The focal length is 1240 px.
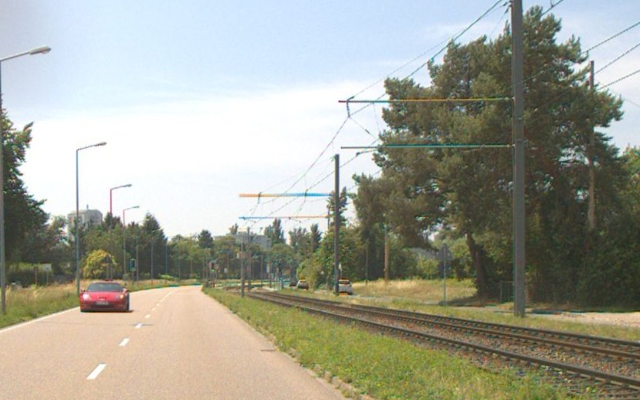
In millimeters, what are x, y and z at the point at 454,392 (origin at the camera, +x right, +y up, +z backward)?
(1514, -2079, -14070)

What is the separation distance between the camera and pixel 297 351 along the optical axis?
2386 cm

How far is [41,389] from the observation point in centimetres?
1652

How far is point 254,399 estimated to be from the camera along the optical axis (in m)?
15.6

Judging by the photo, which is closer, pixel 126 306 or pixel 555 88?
pixel 126 306

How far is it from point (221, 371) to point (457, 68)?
5947 cm

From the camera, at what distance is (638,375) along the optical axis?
2016 cm

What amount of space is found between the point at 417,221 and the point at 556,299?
13921 mm

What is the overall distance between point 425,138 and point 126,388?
62929 mm

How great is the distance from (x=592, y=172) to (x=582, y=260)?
427 cm

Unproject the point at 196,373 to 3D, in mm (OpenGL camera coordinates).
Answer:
(-1972, -2649, -19652)

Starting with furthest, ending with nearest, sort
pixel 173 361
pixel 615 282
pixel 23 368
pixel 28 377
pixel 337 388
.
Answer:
pixel 615 282 → pixel 173 361 → pixel 23 368 → pixel 28 377 → pixel 337 388

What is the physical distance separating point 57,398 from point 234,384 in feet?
10.6

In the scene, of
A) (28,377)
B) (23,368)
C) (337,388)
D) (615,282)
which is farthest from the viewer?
(615,282)

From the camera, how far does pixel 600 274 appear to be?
5978 centimetres

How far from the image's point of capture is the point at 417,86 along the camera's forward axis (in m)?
80.9

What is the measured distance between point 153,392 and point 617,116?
46.4 meters

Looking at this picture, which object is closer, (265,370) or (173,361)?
(265,370)

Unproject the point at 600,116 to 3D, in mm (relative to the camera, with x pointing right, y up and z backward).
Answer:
(13038, 3667, -59564)

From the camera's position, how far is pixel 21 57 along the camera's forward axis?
1601 inches

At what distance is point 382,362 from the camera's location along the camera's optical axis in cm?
1816

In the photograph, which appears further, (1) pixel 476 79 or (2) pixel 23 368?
(1) pixel 476 79

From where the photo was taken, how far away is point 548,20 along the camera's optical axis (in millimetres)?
60508
